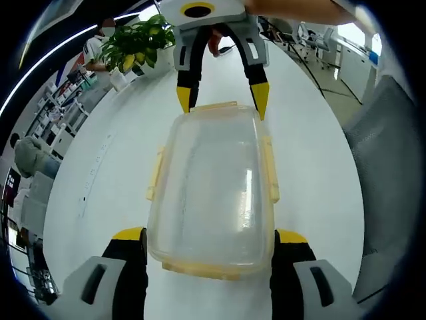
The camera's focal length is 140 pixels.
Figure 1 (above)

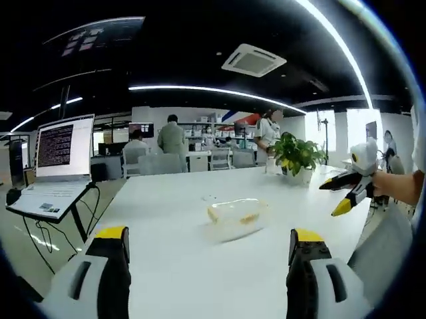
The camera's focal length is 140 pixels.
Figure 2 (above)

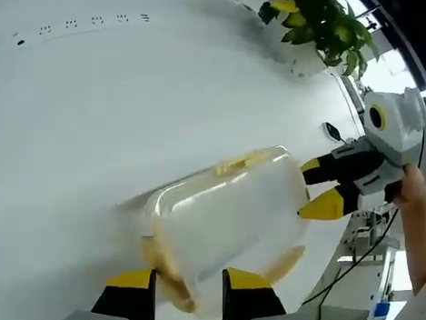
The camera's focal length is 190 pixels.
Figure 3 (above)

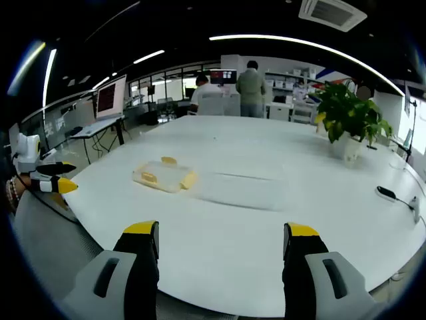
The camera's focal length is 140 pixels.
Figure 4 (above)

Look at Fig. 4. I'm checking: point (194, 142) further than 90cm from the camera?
No
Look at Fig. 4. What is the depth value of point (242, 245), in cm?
19.8
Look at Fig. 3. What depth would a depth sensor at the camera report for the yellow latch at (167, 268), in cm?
9.9
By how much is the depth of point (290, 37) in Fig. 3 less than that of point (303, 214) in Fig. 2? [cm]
6.8
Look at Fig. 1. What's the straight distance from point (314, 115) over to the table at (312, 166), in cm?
12.4
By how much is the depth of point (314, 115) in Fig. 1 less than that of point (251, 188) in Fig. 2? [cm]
59.1
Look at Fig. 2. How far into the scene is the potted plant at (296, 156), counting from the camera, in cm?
75.1
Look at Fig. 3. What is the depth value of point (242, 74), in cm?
33.7
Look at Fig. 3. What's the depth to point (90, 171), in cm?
15.4
